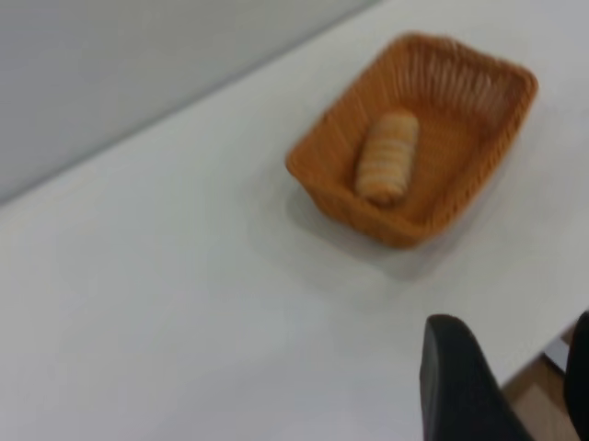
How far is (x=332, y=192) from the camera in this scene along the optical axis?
0.62m

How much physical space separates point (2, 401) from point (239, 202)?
34.5 cm

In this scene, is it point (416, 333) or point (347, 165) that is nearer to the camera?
point (416, 333)

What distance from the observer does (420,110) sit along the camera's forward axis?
0.78m

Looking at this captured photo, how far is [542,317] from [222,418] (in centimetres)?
35.6

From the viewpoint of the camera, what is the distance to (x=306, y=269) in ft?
2.19

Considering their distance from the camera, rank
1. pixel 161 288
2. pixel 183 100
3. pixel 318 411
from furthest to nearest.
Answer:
pixel 183 100 > pixel 161 288 > pixel 318 411

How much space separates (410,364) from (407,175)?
0.23 metres

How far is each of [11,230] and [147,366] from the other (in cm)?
27.9

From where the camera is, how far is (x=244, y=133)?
0.80 m

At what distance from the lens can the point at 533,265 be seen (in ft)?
2.13

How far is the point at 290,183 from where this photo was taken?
2.432 ft

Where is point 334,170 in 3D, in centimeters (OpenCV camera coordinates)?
(4.2, -7.1, 70.1)

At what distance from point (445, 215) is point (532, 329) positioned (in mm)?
155

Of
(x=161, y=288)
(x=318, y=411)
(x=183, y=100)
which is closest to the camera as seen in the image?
(x=318, y=411)

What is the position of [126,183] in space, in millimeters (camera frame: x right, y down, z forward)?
(-235, -59, 763)

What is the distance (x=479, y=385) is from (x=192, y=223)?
0.64 metres

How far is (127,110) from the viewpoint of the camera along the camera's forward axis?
81.1 cm

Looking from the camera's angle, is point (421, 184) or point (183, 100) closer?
point (421, 184)

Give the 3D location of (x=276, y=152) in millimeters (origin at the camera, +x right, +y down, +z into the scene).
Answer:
(-33, -102, 773)

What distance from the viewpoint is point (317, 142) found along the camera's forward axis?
2.199ft

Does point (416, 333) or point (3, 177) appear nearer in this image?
point (416, 333)

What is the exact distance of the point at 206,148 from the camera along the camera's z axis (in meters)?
0.79
